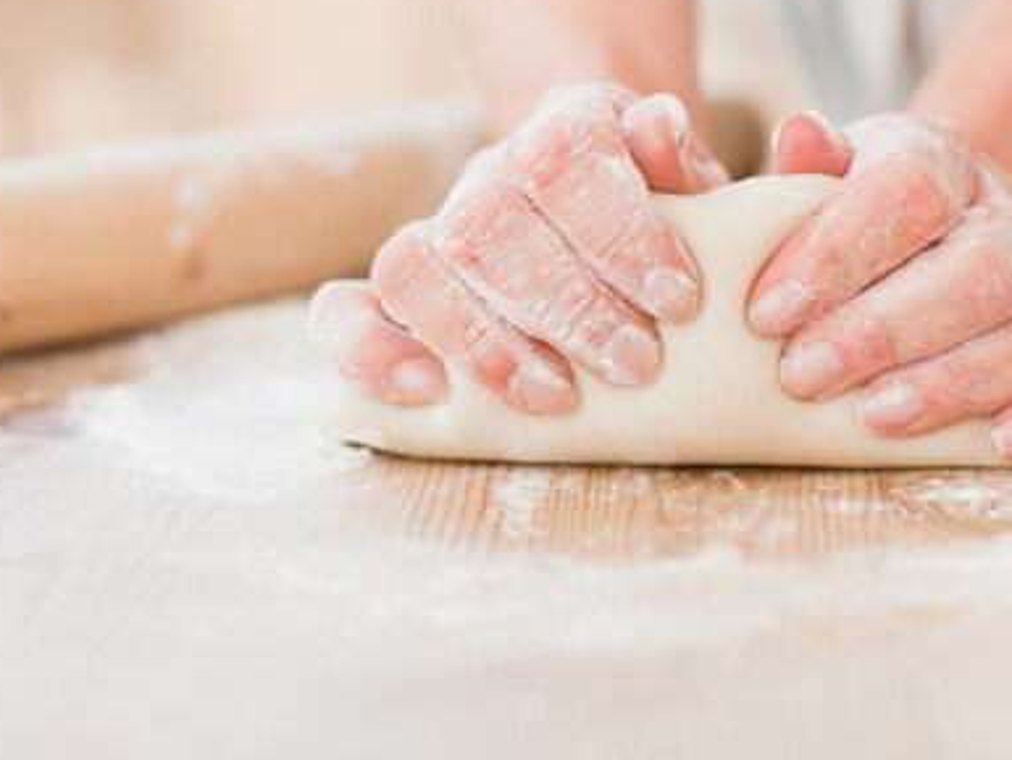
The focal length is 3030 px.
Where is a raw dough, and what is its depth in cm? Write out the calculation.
Location: (687, 387)
Edge pixels: (335, 435), (981, 424)
Size in the image = √((981 − 335)² + (435 − 424)²) = 646 px
True size ≈ 18.6 cm
Depth = focal length × true size / size in the image = 3030 × 18.6 / 646 = 87.2 cm
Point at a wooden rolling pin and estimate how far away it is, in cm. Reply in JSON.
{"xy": [101, 237], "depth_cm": 106.2}
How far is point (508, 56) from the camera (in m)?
1.061
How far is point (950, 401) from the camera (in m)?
0.856
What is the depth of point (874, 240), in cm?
85.7
